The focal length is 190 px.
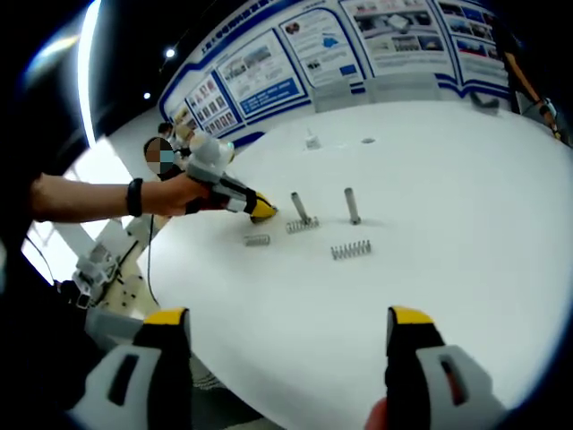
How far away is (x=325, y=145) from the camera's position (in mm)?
537

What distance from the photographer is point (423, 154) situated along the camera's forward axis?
31.6 centimetres

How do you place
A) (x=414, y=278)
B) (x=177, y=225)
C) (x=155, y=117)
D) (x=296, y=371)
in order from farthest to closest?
1. (x=155, y=117)
2. (x=177, y=225)
3. (x=414, y=278)
4. (x=296, y=371)

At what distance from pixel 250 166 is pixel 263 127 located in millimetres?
2266

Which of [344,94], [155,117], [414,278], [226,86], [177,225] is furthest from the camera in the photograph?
[155,117]

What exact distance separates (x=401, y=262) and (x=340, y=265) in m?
0.077

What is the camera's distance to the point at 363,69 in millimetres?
1370

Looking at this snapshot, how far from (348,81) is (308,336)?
6.821 ft

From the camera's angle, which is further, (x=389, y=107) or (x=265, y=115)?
(x=265, y=115)

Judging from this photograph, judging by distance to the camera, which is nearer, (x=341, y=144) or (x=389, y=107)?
(x=341, y=144)

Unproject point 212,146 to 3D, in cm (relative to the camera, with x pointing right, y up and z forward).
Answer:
(-11.4, 11.2, 24.5)

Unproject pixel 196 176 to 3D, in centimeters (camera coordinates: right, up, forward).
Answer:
(-14.7, 7.3, 26.4)

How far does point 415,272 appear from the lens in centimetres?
17.1

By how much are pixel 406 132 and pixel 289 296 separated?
1.726 ft

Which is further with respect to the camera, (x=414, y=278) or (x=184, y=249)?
(x=184, y=249)

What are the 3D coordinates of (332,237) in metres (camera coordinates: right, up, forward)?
(0.062, -0.023, 0.264)

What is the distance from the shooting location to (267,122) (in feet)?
8.133

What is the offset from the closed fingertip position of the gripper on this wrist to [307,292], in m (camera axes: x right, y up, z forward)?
(0.018, -0.023, 0.091)

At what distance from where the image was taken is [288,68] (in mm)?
1705

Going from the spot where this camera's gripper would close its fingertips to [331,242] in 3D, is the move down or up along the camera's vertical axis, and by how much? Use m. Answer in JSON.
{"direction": "up", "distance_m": 0.033}

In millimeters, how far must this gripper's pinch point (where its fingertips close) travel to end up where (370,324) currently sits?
92

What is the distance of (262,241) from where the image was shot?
0.317 m

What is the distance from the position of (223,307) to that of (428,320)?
0.837ft

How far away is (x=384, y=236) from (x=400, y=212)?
5.2 cm

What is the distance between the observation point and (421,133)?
0.383m

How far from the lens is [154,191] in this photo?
24.3 cm

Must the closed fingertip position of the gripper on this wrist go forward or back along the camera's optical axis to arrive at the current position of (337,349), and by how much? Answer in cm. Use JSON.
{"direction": "forward", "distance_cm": 2.5}
